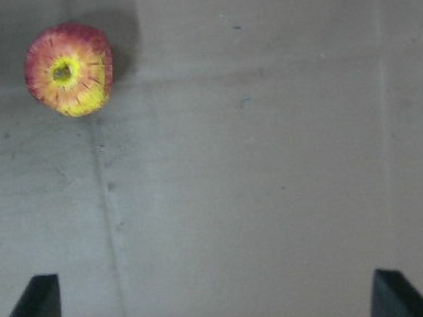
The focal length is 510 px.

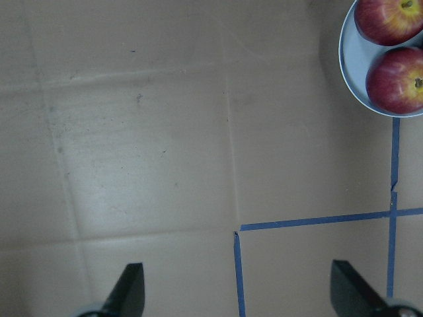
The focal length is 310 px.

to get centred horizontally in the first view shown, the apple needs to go right.
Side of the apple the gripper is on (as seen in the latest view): left
